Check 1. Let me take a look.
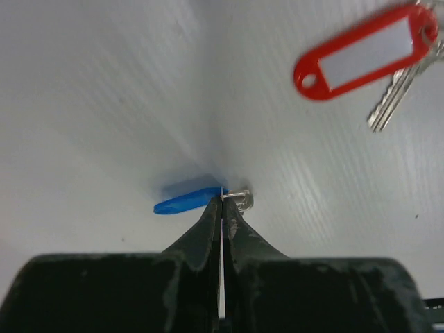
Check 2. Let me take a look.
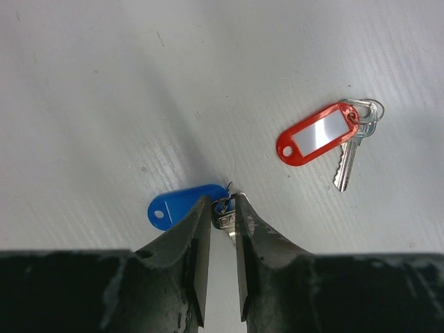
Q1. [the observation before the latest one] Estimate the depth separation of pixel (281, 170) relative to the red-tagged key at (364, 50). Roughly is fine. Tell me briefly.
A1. By about 2 inches.

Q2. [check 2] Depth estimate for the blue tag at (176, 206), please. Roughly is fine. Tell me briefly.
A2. It's 6 inches away.

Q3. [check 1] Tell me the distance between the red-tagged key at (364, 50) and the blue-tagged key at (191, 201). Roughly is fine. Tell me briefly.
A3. It's about 5 inches.

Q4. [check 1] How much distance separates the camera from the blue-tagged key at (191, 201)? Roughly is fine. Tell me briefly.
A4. Around 6 inches.

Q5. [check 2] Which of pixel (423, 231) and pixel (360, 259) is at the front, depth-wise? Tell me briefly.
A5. Closer: pixel (360, 259)

